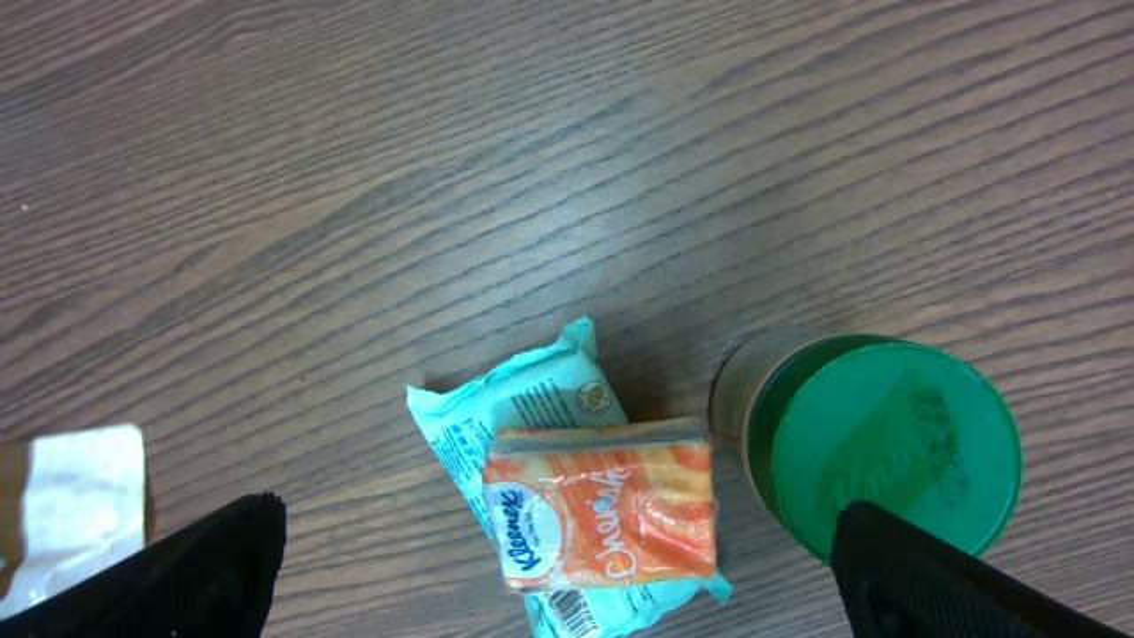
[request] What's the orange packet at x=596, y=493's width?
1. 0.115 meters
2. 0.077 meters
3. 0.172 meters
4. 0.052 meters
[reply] 4.
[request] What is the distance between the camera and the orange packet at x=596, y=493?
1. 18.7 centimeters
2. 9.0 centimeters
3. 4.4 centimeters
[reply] 1.
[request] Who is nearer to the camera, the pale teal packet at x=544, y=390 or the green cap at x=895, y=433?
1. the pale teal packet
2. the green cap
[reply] 2.
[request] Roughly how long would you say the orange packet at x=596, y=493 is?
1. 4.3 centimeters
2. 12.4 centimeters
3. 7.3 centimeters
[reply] 3.
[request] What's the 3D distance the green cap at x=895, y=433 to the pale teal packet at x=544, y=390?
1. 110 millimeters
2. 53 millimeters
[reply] 1.
